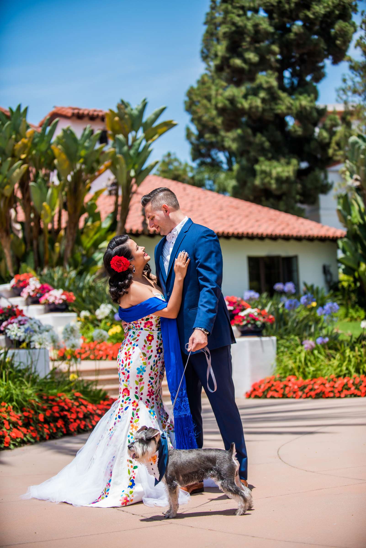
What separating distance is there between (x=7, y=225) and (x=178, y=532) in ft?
37.1

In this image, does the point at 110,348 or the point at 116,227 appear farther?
the point at 116,227

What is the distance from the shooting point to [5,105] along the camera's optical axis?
18.0 feet

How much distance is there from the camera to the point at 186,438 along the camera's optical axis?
3488mm

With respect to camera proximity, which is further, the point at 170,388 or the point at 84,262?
the point at 84,262

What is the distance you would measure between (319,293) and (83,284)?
8230 millimetres

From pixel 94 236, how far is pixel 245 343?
22.9ft

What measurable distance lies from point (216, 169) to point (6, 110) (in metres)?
14.6

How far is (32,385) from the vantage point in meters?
6.02

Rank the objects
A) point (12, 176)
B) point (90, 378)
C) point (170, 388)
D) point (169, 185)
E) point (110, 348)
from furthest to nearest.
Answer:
point (169, 185)
point (12, 176)
point (110, 348)
point (90, 378)
point (170, 388)

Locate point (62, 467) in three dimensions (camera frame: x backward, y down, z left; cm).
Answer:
(-456, 165, 102)

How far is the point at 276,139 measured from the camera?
82.4 feet

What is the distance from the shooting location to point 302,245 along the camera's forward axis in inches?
747

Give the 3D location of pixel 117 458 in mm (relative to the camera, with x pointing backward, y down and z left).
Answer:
(-3570, 1233, 437)

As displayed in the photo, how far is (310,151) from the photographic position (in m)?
25.4

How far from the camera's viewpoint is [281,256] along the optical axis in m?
18.7

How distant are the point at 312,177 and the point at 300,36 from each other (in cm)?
671

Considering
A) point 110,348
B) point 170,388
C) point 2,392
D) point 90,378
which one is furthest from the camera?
point 110,348

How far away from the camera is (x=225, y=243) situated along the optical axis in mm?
17500

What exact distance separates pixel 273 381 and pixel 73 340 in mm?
3021

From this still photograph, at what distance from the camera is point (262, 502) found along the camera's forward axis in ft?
10.8

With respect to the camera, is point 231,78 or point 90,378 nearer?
point 90,378

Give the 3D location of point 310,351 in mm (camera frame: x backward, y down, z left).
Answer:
(-8445, 1224, -2017)
